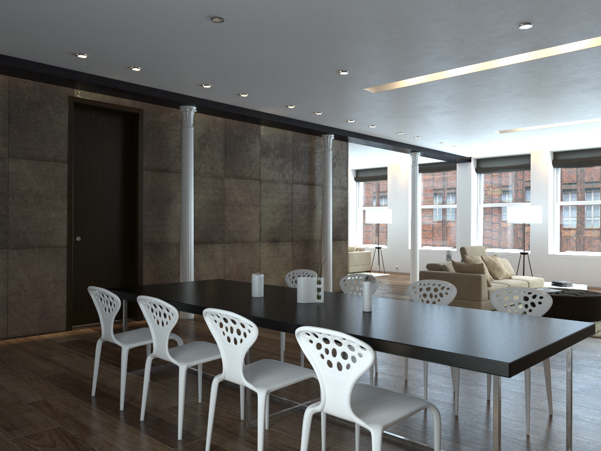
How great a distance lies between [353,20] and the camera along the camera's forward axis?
4.37m

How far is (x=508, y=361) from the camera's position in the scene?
205cm

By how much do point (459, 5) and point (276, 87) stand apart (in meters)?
2.86

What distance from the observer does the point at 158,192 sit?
708 centimetres

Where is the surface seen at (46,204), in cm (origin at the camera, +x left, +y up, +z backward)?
(294, 24, -603)

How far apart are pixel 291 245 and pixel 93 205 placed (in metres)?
3.44

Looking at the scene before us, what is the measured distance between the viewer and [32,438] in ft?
10.1

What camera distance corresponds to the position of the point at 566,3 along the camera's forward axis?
13.2 ft

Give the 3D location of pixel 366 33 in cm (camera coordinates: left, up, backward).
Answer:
(-59, 172, -468)

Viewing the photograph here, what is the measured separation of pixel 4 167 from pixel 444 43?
4.80 metres

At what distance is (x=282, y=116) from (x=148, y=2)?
13.9 feet

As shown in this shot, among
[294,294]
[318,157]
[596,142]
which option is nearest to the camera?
[294,294]

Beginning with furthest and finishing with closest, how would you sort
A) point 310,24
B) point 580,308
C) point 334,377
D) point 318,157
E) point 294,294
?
point 318,157 → point 580,308 → point 310,24 → point 294,294 → point 334,377

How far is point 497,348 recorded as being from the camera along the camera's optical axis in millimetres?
2271

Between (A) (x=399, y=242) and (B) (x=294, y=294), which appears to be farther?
(A) (x=399, y=242)

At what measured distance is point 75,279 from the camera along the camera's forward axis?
6503 millimetres

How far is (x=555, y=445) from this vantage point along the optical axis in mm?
3014

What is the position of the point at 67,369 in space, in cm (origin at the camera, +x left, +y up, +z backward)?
(204, -126, -457)

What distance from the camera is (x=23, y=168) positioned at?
230 inches

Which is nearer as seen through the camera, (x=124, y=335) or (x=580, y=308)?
(x=124, y=335)

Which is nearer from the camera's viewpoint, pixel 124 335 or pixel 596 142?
pixel 124 335

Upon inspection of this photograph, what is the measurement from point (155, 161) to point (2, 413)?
4.15m

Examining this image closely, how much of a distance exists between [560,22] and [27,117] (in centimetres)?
551
